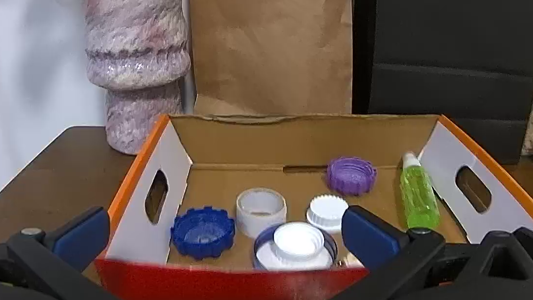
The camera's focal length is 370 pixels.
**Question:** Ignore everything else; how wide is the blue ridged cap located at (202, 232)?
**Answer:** I'd estimate 5.3 cm.

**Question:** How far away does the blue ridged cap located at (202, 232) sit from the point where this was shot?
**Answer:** The depth is 29.3 cm.

